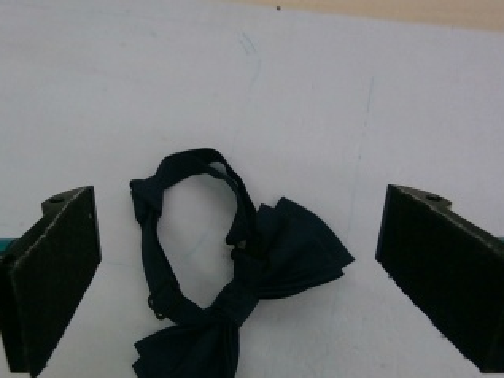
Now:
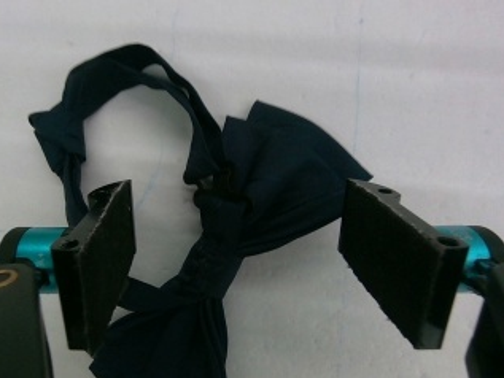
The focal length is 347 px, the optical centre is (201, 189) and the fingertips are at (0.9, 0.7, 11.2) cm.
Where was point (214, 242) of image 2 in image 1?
[240, 284]
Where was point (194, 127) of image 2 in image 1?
[238, 206]
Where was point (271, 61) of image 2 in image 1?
[296, 173]
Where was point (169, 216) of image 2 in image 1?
[210, 265]
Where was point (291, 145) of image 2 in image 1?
[302, 230]
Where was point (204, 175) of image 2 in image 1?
[240, 239]
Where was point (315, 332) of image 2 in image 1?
[304, 369]
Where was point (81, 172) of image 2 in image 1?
[158, 224]
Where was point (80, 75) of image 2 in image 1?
[169, 161]
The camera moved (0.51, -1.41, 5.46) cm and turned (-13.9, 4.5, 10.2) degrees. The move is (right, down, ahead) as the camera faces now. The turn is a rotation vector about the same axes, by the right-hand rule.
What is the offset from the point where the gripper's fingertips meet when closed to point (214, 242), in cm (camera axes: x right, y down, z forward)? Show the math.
Same point in image 1: (240, 284)
Lens distortion: small
Corrected for the turn = (240, 284) rotated by (13.9, -4.5, -10.2) degrees = (220, 192)
Shift in y = 192 - 242 = -50 px
Pixels from centre = 192 - 189 = 3 px
Depth = (focal length * move down - pixels from centre * move ahead) / shift = (347 * (-1.41) - 3 * 5.46) / (-50) = (-489.27 - 16.38) / (-50) = -505.65 / (-50) = 10.1 cm
Right of the camera = (x - centre x) * depth / focal length = (214 - 201) * 10.1 / 347 = 0.4 cm
Down from the camera = (y - centre y) * depth / focal length = (242 - 189) * 10.1 / 347 = 1.5 cm
Offset = (right, down, depth) - fingertips = (0.4, 1.5, 10.1) - (0.9, 0.7, 11.2) = (-0.5, 0.8, -1.1) cm
Between the fingers? yes
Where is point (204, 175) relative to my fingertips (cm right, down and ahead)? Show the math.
Same point in image 1: (240, 239)
Lens distortion: small
Corrected for the turn = (240, 239) rotated by (13.9, -4.5, -10.2) degrees = (213, 150)
Shift in y = 150 - 175 = -25 px
Pixels from centre = 150 - 189 = -39 px
Depth = (focal length * move down - pixels from centre * move ahead) / shift = (347 * (-1.41) - (-39) * 5.46) / (-25) = (-489.27 - (-212.94)) / (-25) = -276.33 / (-25) = 11.1 cm
Right of the camera = (x - centre x) * depth / focal length = (204 - 201) * 11.1 / 347 = 0.1 cm
Down from the camera = (y - centre y) * depth / focal length = (175 - 189) * 11.1 / 347 = -0.4 cm
Offset = (right, down, depth) - fingertips = (0.1, -0.4, 11.1) - (0.9, 0.7, 11.2) = (-0.8, -1.1, -0.1) cm
Between the fingers? maybe
